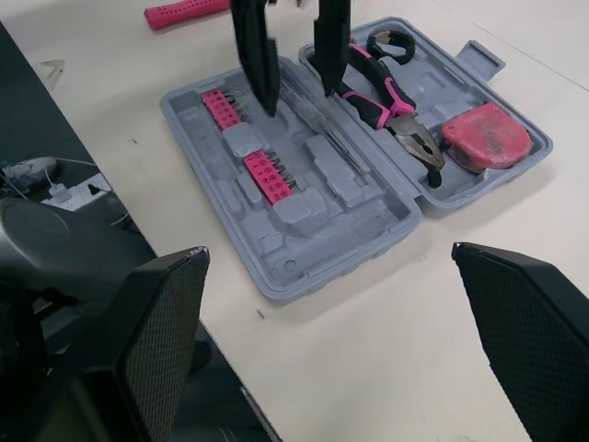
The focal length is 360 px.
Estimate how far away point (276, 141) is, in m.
0.285
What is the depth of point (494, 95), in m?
0.301
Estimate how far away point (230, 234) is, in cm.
24.2
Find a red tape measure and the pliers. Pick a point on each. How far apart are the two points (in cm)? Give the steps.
Red tape measure: at (483, 135), depth ≈ 27.6 cm
Pliers: at (386, 97), depth ≈ 30.4 cm
Gap across the image ≈ 7.8 cm
Depth gap = 30.4 − 27.6 = 2.8 cm
Total distance = √(gap across the image² + depth gap²) = √(7.8² + 2.8²) = 8.3 cm
